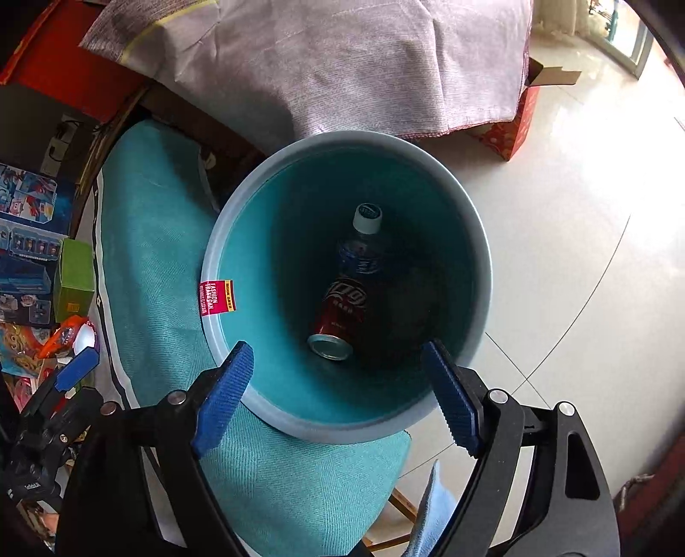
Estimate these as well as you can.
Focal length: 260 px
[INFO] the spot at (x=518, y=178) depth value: 0.501 metres.
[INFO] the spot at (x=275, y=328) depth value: 0.285 metres.
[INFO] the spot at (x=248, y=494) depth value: 0.128 metres.
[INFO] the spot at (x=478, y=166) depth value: 0.545 metres.
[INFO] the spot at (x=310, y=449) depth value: 0.177 metres.
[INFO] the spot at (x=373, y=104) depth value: 0.199 metres.
